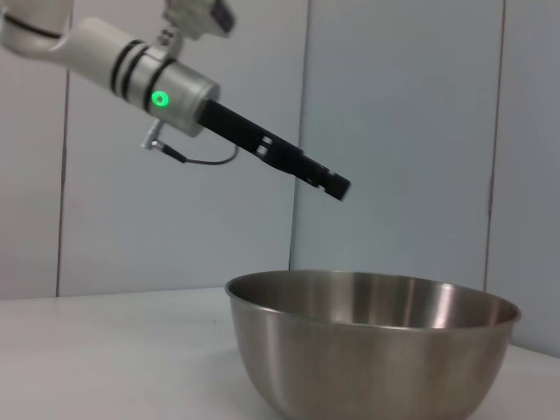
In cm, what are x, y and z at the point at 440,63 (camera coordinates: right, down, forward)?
(21.8, -20.8, 75.1)

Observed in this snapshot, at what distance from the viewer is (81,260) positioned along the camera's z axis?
2.535 ft

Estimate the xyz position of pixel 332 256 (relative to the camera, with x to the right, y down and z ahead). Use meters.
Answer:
(0.081, 0.080, 0.928)

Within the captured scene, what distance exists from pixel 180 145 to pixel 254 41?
0.23m

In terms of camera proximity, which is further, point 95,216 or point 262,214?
point 262,214

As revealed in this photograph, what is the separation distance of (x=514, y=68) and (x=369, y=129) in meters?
0.25

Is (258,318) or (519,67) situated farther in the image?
(519,67)

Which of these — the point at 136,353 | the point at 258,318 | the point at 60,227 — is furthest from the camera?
the point at 60,227

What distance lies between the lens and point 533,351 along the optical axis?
64.6cm

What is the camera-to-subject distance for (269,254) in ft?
3.18

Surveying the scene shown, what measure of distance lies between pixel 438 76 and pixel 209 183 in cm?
39.4

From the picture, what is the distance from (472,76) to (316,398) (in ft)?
1.77

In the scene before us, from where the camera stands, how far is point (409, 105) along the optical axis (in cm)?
79.4

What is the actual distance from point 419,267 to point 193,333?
35.4cm

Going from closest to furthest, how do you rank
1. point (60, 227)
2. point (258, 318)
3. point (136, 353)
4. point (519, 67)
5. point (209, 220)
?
point (258, 318), point (136, 353), point (519, 67), point (60, 227), point (209, 220)

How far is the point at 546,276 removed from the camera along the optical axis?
634 millimetres

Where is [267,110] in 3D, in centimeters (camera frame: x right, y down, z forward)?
(-3.3, -17.8, 93.5)

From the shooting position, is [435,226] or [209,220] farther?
[209,220]

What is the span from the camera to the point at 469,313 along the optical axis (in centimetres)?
43.2

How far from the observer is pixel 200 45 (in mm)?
848

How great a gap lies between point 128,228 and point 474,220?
501mm

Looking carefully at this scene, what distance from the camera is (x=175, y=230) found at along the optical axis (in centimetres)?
85.5

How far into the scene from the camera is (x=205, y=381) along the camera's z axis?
1.495 ft
